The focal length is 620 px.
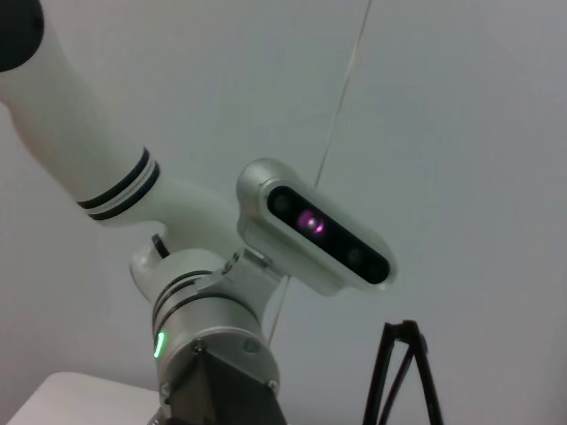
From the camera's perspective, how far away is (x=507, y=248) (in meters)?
0.727

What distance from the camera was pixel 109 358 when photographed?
68.9 centimetres

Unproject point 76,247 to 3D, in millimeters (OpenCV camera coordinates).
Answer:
(-213, 36, 651)

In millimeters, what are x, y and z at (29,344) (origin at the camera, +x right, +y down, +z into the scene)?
(-271, 142, 680)

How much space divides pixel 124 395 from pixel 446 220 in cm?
40.0

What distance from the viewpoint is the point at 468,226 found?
0.715 metres

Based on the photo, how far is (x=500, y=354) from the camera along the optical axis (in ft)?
2.473

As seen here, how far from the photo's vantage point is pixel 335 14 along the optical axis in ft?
2.132

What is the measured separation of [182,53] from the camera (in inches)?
25.17

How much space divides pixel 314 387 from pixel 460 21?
437 mm

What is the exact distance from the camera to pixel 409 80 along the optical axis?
2.213 ft

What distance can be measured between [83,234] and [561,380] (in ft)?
1.918

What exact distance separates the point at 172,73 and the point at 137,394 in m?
0.342

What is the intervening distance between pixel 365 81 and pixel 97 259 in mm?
339

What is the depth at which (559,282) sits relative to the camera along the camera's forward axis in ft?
2.438

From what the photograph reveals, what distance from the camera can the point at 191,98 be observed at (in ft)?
2.133

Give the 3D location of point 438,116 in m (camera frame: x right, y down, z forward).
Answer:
(0.170, -0.106, 0.689)

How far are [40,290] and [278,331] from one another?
10.13 inches
